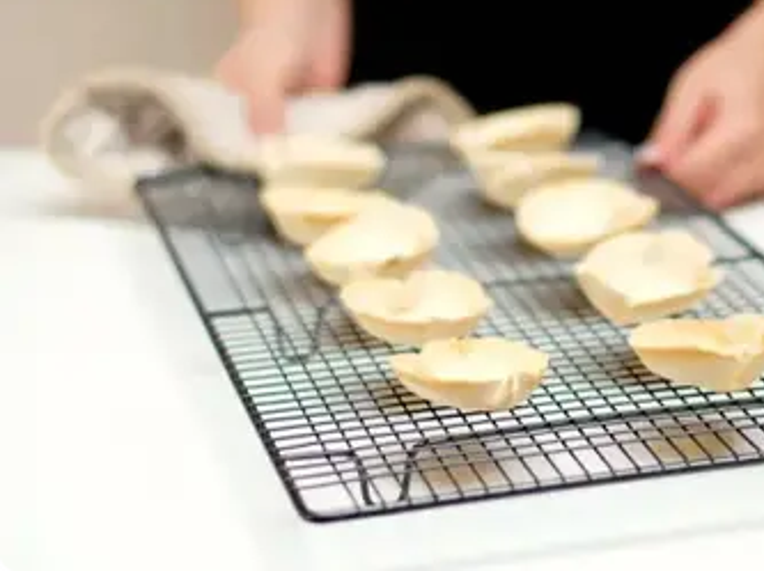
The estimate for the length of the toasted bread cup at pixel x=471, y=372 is 0.07 m.
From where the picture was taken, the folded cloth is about 1.71 m away.
